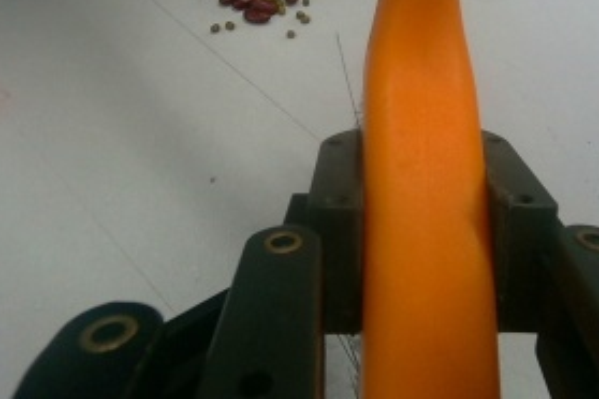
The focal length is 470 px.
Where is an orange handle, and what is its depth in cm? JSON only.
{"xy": [430, 359], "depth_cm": 7.2}
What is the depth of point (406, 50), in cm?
10.3
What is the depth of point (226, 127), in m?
0.221
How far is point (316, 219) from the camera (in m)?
0.078
